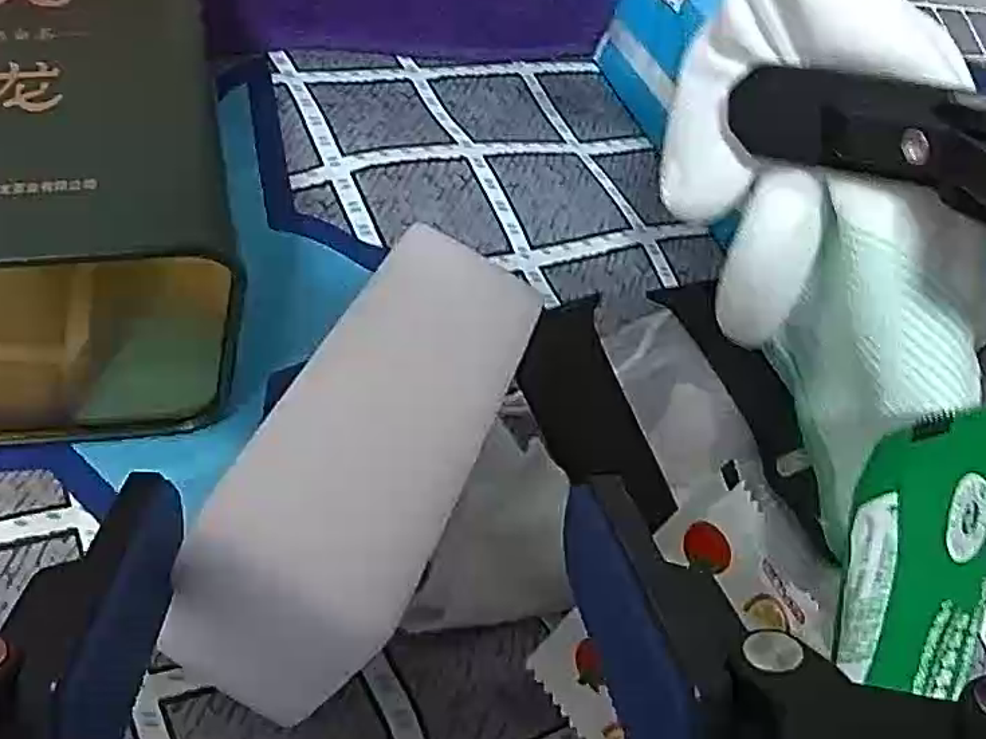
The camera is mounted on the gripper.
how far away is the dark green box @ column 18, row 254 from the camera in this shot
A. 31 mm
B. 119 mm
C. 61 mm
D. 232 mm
B. 119 mm

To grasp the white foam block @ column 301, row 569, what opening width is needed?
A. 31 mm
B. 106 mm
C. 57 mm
A. 31 mm

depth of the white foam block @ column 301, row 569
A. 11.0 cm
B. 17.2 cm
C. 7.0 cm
A. 11.0 cm

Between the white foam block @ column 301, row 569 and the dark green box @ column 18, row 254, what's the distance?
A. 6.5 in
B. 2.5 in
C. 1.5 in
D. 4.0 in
B. 2.5 in

